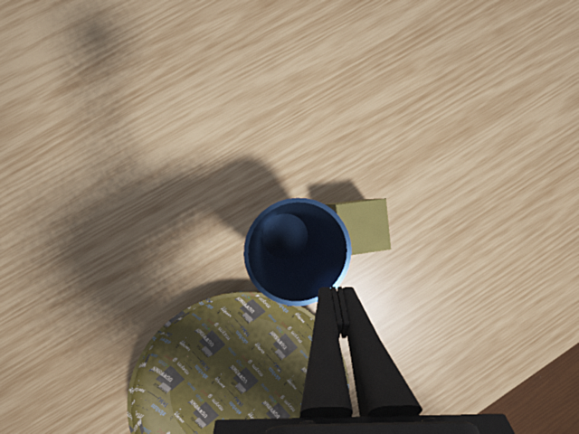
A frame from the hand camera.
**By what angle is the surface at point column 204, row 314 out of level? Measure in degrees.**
25

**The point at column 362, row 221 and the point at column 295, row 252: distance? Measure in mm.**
75

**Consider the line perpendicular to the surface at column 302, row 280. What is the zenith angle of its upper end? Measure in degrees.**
83

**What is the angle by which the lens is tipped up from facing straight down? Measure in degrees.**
7

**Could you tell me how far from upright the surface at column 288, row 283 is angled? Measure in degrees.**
7

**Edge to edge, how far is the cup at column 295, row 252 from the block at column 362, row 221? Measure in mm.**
12

